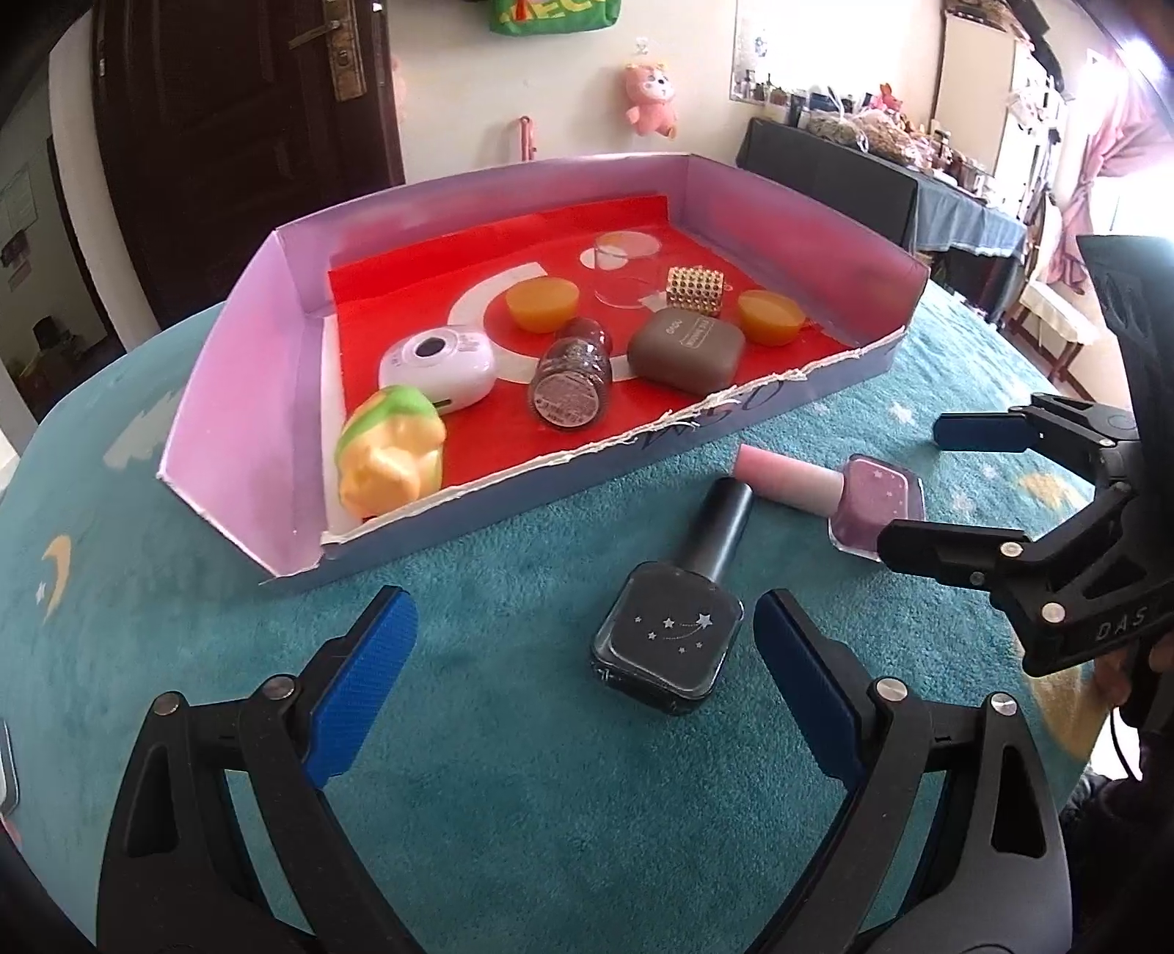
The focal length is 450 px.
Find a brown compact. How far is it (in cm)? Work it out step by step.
Pixel: (682, 349)
Edges: (636, 334), (737, 366)
Size in the image = √((737 − 636)² + (366 − 334)²) = 106 px
Physical size ≈ 4.5 cm
Distance = focal length × physical size / size in the image = 450 × 4.5 / 106 = 19.1 cm
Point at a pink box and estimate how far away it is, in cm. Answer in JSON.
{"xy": [246, 448], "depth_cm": 12.8}
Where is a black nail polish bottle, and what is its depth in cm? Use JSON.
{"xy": [662, 643], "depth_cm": 10.5}
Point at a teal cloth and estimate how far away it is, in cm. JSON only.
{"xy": [519, 806], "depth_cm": 9.2}
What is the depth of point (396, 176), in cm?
70.3
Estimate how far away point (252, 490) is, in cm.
12.3
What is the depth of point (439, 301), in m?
0.247
